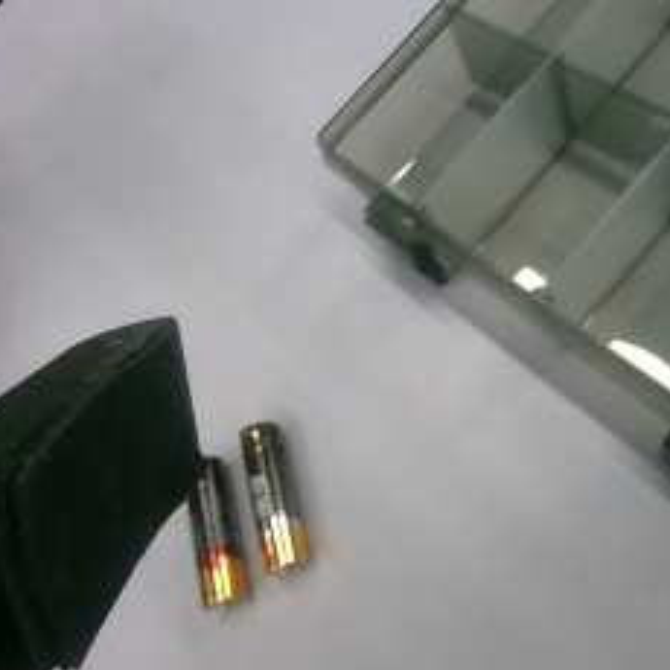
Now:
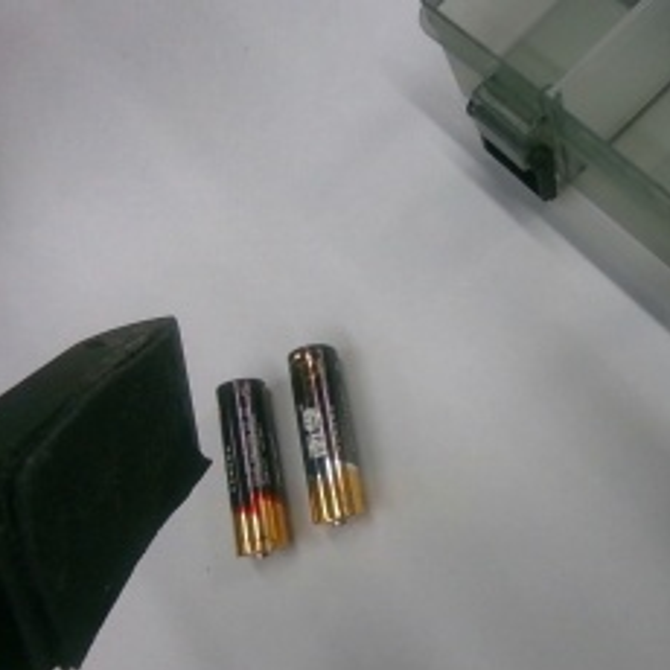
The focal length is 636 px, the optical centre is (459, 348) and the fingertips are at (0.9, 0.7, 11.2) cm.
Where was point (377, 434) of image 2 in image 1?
[316, 493]
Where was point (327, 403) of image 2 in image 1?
[273, 470]
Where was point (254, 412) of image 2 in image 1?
[214, 484]
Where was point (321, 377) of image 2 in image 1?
[268, 448]
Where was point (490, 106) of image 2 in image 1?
[379, 220]
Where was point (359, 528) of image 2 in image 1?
[305, 574]
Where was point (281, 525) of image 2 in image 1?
[239, 578]
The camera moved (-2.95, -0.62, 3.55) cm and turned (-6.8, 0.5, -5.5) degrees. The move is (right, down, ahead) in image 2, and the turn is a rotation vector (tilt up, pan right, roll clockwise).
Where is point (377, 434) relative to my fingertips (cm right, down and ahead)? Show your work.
In image 1: (316, 493)
Lens distortion: small
Without the rotation = (316, 493) rotated by (6.8, -0.5, 5.5) degrees = (303, 401)
Disparity in x = 303 - 377 = -74 px
Pixels from centre = 303 - 459 = -156 px
Depth = (focal length × move right - pixels from centre × move ahead) / disparity = (636 × (-2.95) - (-156) × 3.55) / (-74) = (-1876.2 - (-553.8)) / (-74) = -1322.4 / (-74) = 17.9 cm
Right of the camera = (x - centre x) × depth / focal length = (377 - 459) × 17.9 / 636 = -2.3 cm
Down from the camera = (y - centre y) × depth / focal length = (434 - 348) × 17.9 / 636 = 2.4 cm
From the fingertips = (right, down, depth) - fingertips = (-2.3, 2.4, 17.9) - (0.9, 0.7, 11.2) = (-3.2, 1.7, 6.7) cm
Would closing now pinch that exact spot? no
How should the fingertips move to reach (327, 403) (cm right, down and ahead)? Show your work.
In image 1: (273, 470)
Lens distortion: small
Without the rotation = (273, 470) rotated by (6.8, -0.5, 5.5) degrees = (262, 375)
Disparity in x = 262 - 327 = -65 px
Pixels from centre = 262 - 459 = -197 px
Depth = (focal length × move right - pixels from centre × move ahead) / disparity = (636 × (-2.95) - (-197) × 3.55) / (-65) = (-1876.2 - (-699.35)) / (-65) = -1176.85 / (-65) = 18.1 cm
Right of the camera = (x - centre x) × depth / focal length = (327 - 459) × 18.1 / 636 = -3.8 cm
Down from the camera = (y - centre y) × depth / focal length = (403 - 348) × 18.1 / 636 = 1.6 cm
From the fingertips = (right, down, depth) - fingertips = (-3.8, 1.6, 18.1) - (0.9, 0.7, 11.2) = (-4.7, 0.9, 6.9) cm
Would closing now pinch that exact spot? no
